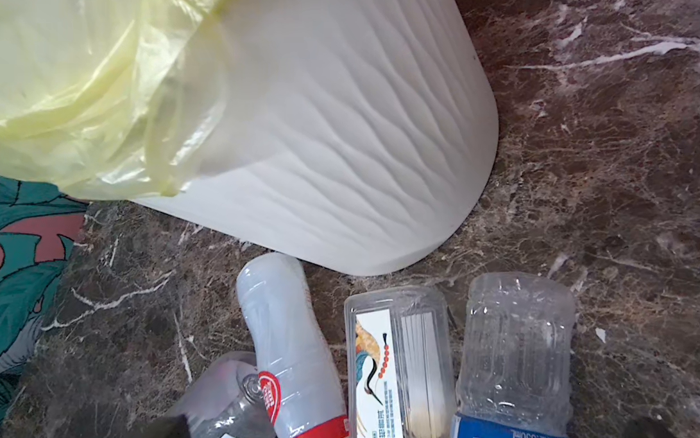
Input: Please report the distance between the lens and pixel 402,119. Measure in inches. Just the number.
Output: 9.1
Input: Estimate the extra distance from the camera to pixel 103,242 compared with pixel 370,66. Measure in inches. Just the number.
Output: 18.1
Input: What's the camera-distance offset of pixel 517,175 beyond pixel 644,306 in inches? Just the number.
Output: 3.0
Input: From the camera, how far is pixel 622,205 in inches? Just the number.
Output: 10.4
Input: Is pixel 22,124 more than 3in from where the picture was taken?
Output: Yes.
